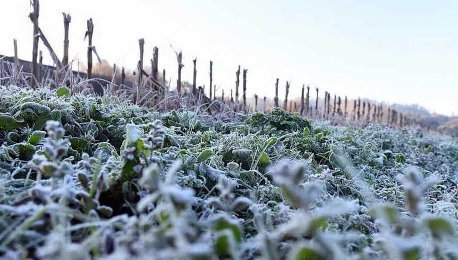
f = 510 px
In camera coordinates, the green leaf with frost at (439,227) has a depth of 47.7 cm.
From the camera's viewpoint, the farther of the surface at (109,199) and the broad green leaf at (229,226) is the surface at (109,199).
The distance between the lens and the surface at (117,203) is 73.2 cm.
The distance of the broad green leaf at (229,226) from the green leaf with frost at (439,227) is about 20.8 cm.
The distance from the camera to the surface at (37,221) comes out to 55.4 cm.
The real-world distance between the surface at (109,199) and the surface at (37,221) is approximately 18.4 cm.
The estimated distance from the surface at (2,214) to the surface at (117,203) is 17.0 cm.
